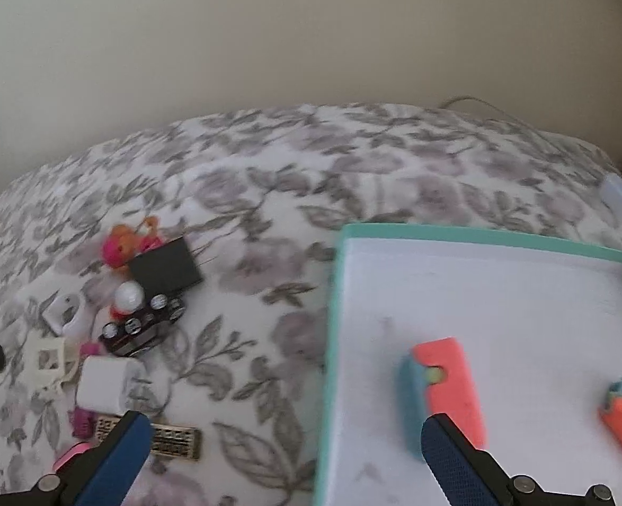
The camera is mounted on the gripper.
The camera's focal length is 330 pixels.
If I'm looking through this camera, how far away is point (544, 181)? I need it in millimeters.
295 millimeters.
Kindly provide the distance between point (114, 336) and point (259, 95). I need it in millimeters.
398 millimeters.
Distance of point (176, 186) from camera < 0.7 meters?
Yes.
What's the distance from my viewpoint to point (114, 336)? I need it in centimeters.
19.5 centimeters.
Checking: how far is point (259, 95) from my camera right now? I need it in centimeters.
45.1 centimeters.
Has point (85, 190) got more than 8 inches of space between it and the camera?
Yes.
